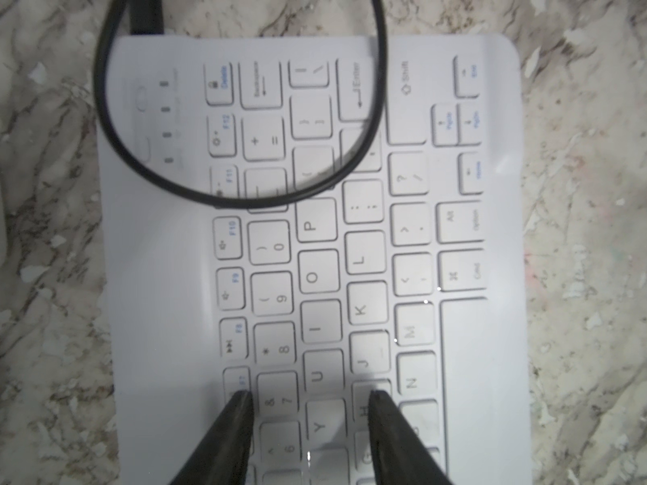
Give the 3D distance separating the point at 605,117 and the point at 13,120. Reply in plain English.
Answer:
I'd say 218 millimeters.
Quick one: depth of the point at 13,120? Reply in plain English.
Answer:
I'd estimate 87 millimeters.
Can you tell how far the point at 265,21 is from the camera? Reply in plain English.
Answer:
Depth: 96 millimeters.
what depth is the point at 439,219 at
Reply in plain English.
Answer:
Roughly 99 millimeters from the viewpoint.
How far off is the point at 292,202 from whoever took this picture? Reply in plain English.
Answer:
Looks like 90 millimeters.
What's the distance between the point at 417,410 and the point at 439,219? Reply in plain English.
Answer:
64 millimeters
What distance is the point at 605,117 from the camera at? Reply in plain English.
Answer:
114 millimeters.
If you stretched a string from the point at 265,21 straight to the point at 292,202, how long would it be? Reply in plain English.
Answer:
62 millimeters or so.
